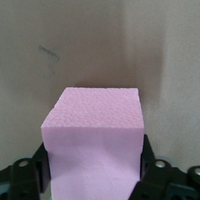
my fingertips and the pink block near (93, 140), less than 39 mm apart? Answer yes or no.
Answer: no
